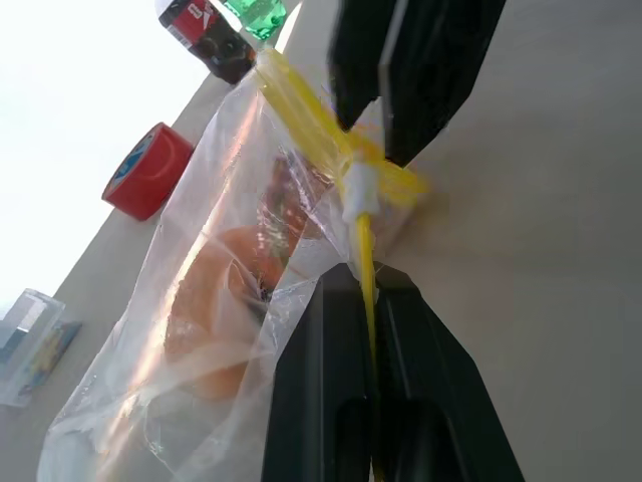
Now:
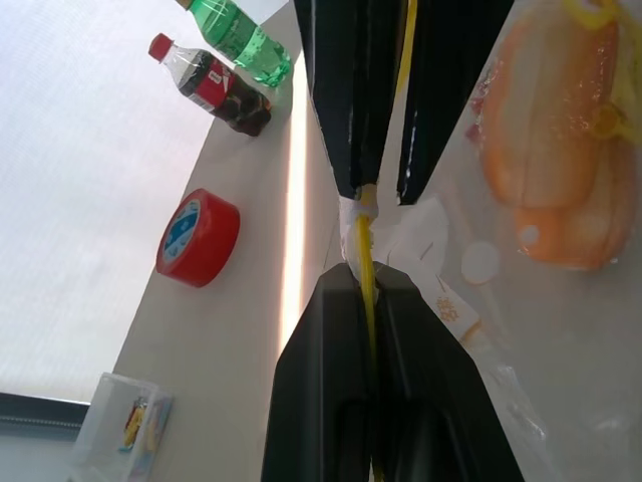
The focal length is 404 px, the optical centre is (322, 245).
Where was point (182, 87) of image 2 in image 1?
[160, 16]
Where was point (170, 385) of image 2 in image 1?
[85, 311]
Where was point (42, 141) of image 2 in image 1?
[34, 65]
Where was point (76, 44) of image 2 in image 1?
out of view
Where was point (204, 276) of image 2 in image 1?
[145, 209]
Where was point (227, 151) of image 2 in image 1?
[207, 100]
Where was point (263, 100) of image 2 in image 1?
[247, 50]
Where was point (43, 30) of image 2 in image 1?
out of view
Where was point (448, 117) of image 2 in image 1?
on the gripper
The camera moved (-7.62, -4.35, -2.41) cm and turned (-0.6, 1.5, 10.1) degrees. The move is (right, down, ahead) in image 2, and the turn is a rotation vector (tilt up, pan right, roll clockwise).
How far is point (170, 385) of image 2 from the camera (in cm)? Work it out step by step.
Match in image 1: (85, 311)
Lens distortion: small
With the camera's turn undone = (85, 311) rotated by (0.6, -1.5, -10.1) degrees = (86, 350)
Parallax in x = 86 - 170 = -84 px
Pixels from centre = 86 - 322 = -236 px
Depth = (focal length * move right - pixels from centre * move ahead) / parallax = (404 * (-7.62) - (-236) * (-2.41)) / (-84) = (-3078.48 - 568.76) / (-84) = -3647.24 / (-84) = 43.4 cm
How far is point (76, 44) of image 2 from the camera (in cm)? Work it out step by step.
Match in image 1: out of view, so can't triangulate
Depth by eye ~ 72.9 cm
